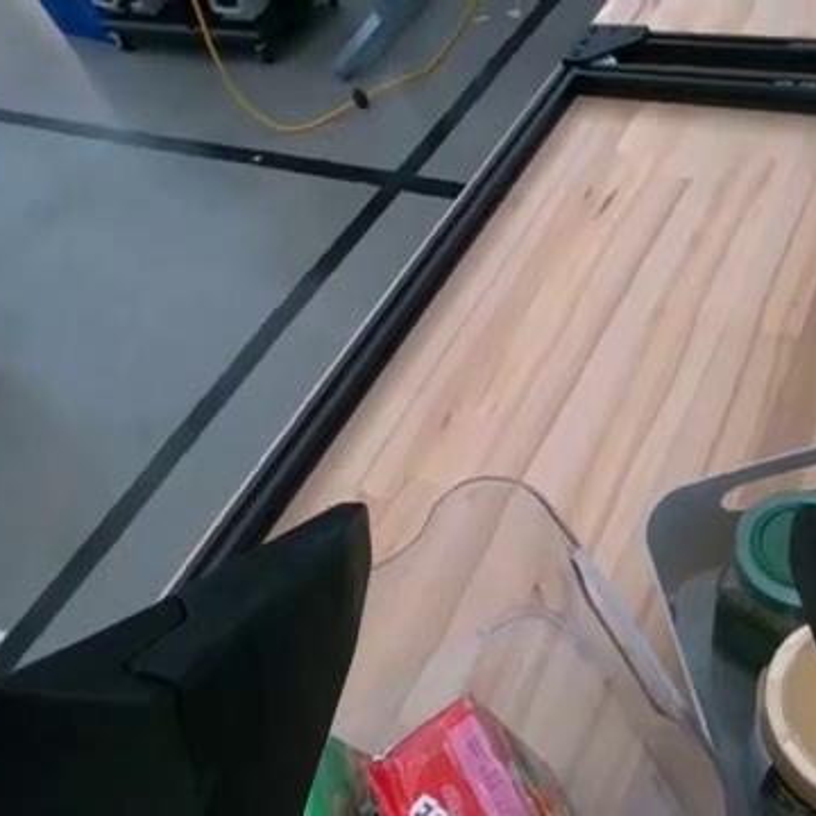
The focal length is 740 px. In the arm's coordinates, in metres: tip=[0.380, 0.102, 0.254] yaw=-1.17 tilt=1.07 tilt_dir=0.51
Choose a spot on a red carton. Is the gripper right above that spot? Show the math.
Red carton: pixel (456, 760)
Spot straight below the gripper: below the picture
Error right in the picture ~ -0.057 m
Error up in the picture ~ 0.008 m
Picture right, in the arm's axes = (cos(yaw), sin(yaw)) = (cos(-1.17), sin(-1.17)) = (0.390, -0.921)
Picture up, in the arm's axes = (-sin(yaw), cos(yaw)) = (0.921, 0.390)
Move = error right * picture right + error up * picture up = -0.057 * (0.390, -0.921) + 0.008 * (0.921, 0.390) = (-0.015, 0.056) m
New position = tip + move = (0.380, 0.102) + (-0.015, 0.056) = (0.365, 0.158) m
Distance to move = sqrt((-0.015)**2 + 0.056**2) = 0.058 m
Lined up (within 0.02 m)? 0.058 >= 0.02, so no
